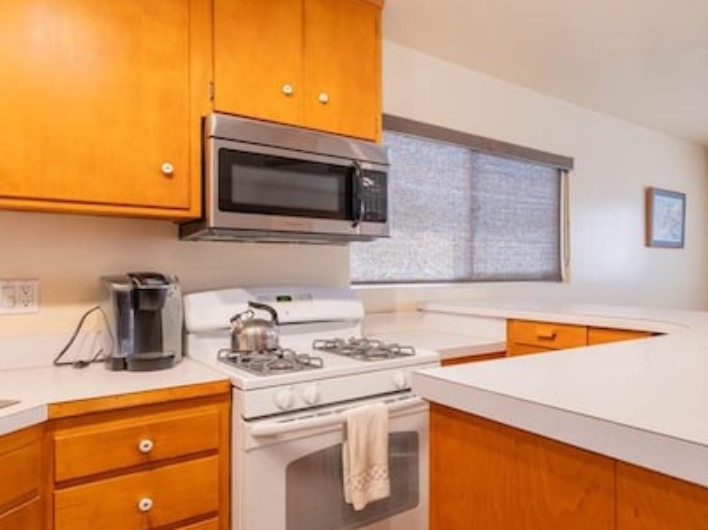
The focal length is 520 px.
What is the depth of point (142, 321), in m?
1.654
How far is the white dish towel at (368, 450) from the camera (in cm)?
162.1
